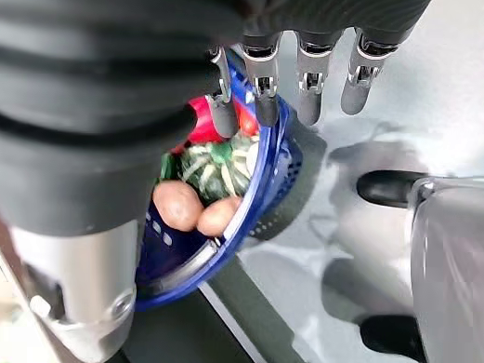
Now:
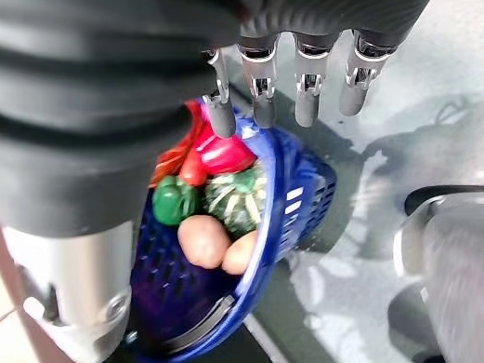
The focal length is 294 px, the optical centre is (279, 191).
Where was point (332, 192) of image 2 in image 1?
[298, 170]
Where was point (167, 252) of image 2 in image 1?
hidden
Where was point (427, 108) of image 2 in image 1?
[382, 104]
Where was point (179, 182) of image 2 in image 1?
hidden
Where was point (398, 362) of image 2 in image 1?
[341, 322]
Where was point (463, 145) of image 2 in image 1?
[408, 139]
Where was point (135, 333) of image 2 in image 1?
hidden
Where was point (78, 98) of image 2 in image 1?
on the gripper
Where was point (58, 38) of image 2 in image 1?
on the gripper
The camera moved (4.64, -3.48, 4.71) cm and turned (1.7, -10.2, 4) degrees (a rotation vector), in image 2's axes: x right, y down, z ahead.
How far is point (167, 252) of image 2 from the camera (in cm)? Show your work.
In image 1: hidden, so can't triangulate
Depth by eye ≈ 49.2 cm
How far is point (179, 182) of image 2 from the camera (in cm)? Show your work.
In image 1: hidden, so can't triangulate
Depth by eye ≈ 52.0 cm
